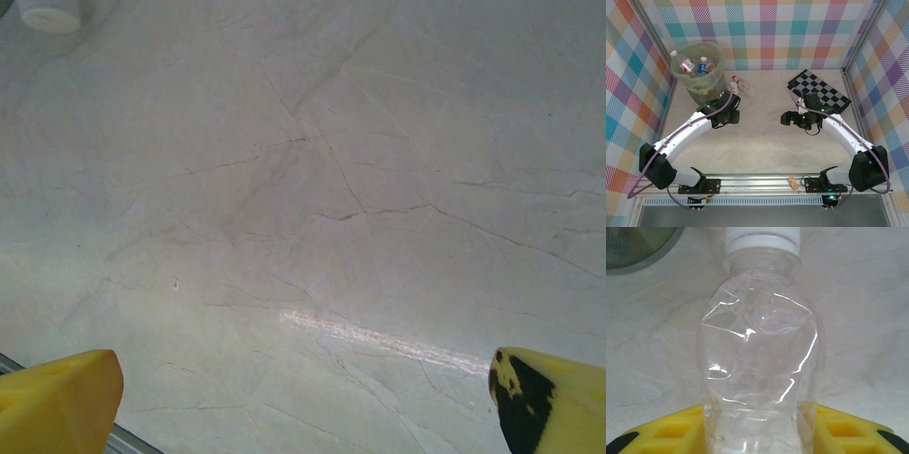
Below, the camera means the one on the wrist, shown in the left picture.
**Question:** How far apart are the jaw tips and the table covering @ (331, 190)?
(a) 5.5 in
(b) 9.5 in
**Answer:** (a)

